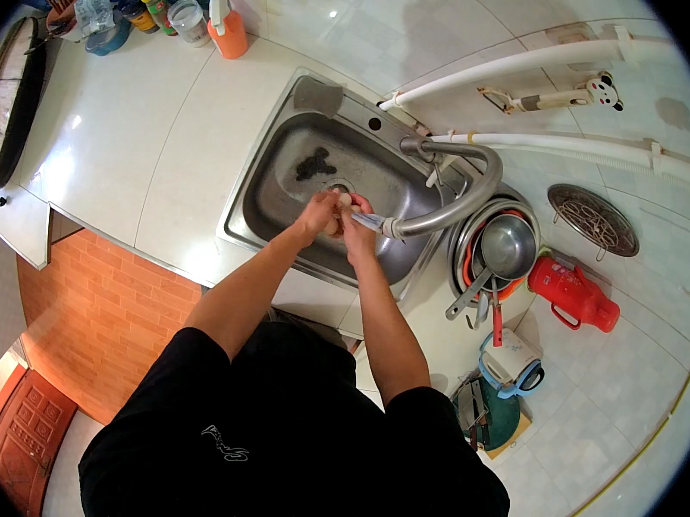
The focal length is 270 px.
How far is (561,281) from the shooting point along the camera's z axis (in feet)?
2.313

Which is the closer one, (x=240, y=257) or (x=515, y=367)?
(x=240, y=257)

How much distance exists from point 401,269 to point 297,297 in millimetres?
304

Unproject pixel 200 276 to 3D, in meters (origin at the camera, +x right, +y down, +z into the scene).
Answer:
(-0.354, 0.044, 0.582)

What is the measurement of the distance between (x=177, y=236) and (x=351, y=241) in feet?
1.346

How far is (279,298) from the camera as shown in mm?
665

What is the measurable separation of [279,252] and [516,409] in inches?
41.06

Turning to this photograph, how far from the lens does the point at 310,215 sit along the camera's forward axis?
480 millimetres

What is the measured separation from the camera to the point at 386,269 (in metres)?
0.792

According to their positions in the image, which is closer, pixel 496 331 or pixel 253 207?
pixel 496 331

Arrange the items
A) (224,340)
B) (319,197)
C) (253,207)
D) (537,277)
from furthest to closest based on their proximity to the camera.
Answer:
(537,277) > (253,207) > (319,197) > (224,340)

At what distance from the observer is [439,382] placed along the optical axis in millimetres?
964

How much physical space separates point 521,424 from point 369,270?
93.5 centimetres

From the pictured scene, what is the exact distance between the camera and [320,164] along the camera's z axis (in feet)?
2.429

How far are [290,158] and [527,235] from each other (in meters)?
0.715

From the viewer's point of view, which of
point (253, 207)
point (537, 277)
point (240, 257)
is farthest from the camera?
point (537, 277)

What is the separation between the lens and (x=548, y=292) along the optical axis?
76.2 centimetres

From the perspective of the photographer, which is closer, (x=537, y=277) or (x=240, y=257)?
(x=240, y=257)

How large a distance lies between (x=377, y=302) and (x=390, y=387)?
0.149 meters

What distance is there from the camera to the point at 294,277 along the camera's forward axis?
2.469 ft

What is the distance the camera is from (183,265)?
1.845ft

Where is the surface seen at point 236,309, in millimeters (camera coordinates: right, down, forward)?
(-145, 69, 331)

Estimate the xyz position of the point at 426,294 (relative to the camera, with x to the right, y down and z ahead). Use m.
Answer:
(0.245, 0.107, 0.764)
